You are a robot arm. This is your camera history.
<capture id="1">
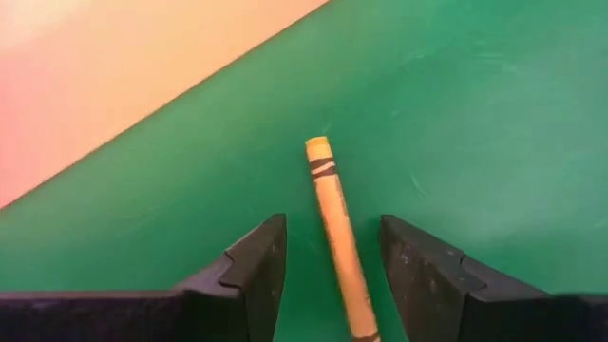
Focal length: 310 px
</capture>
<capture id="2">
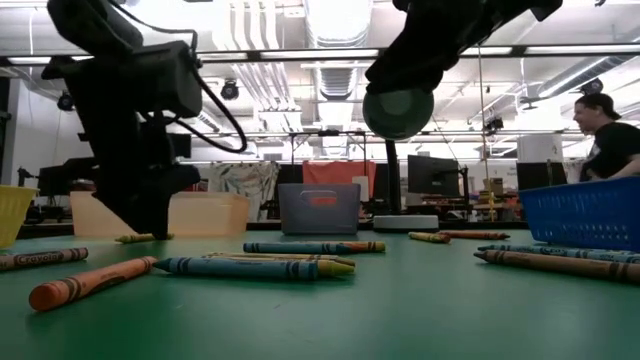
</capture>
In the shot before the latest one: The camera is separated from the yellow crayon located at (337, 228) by 106 millimetres.
